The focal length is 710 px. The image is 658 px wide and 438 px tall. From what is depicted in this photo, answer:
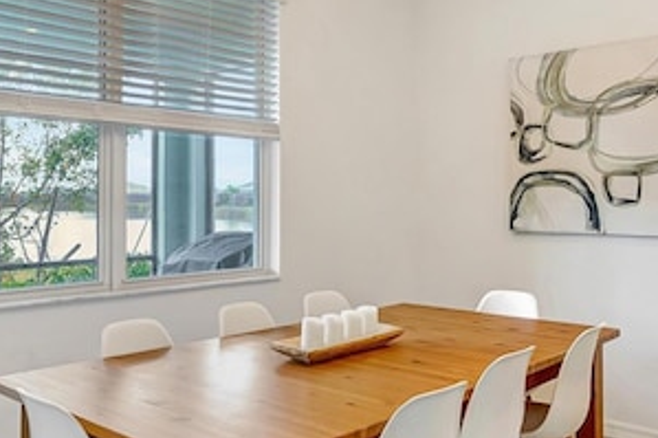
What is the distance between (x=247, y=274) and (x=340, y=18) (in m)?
1.57

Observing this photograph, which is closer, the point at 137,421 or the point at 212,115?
the point at 137,421

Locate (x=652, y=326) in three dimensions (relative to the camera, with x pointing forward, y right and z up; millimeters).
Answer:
(3600, 1635, -553)

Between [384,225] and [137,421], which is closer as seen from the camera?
[137,421]

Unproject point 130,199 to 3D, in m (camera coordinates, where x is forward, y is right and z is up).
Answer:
(3.16, -0.88, 0.08)

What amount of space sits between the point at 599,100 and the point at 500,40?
0.73 m

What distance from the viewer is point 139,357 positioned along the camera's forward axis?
2190 mm

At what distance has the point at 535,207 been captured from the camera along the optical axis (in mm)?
3989

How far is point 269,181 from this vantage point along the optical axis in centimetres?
377

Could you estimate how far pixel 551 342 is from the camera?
251 cm

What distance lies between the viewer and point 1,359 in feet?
8.68

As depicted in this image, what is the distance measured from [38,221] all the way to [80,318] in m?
0.43

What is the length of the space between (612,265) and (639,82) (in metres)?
0.92

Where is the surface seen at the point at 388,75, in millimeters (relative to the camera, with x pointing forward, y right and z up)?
(4444, 360, 864)

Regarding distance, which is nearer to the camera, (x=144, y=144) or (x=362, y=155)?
(x=144, y=144)

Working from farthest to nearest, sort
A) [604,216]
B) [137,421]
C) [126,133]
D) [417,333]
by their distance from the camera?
[604,216]
[126,133]
[417,333]
[137,421]

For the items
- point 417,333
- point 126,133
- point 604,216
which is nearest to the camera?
point 417,333

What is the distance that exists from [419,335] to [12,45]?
187cm

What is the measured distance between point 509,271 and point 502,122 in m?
0.86

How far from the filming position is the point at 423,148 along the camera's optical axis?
14.9 ft

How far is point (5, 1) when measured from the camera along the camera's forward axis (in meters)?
2.70

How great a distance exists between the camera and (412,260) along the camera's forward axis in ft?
15.0

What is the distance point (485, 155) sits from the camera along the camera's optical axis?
13.9ft
